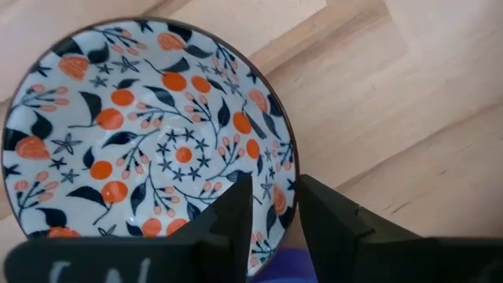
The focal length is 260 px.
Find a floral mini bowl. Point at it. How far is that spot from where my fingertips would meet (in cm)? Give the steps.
Where the fingertips would meet: at (277, 188), depth ≈ 11.0 cm
Floral mini bowl: at (147, 115), depth ≈ 13.3 cm
Ahead = object depth - fingertip depth = 13.3 - 11.0 = 2.3 cm
Right of the fingertips ≈ -6.6 cm
Down from the fingertips ≈ -3.4 cm
Total distance = √(ahead² + right² + down²) = √(2.3² + (-6.6)² + (-3.4)²) = 7.8 cm
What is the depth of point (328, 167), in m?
0.152
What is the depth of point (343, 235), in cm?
6.3
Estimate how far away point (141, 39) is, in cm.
9.7
